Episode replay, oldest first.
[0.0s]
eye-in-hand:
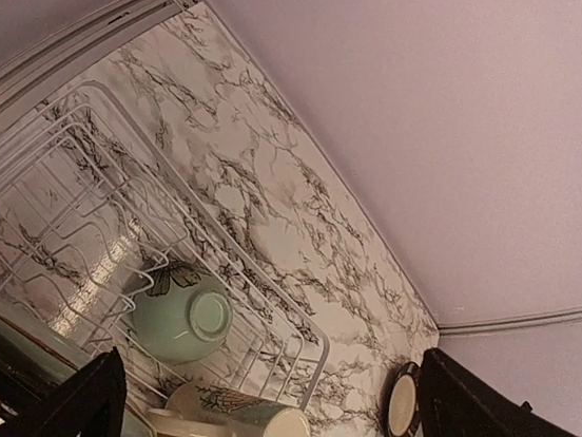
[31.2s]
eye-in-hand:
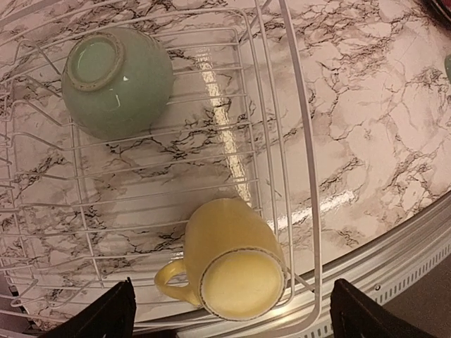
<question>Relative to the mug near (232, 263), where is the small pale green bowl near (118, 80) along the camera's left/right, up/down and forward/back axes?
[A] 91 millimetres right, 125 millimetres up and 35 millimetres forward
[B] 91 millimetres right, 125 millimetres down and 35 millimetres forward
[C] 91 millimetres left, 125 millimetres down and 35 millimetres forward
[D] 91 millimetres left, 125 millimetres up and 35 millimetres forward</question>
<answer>D</answer>
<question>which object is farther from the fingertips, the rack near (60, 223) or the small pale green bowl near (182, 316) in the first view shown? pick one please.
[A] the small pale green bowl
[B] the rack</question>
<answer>B</answer>
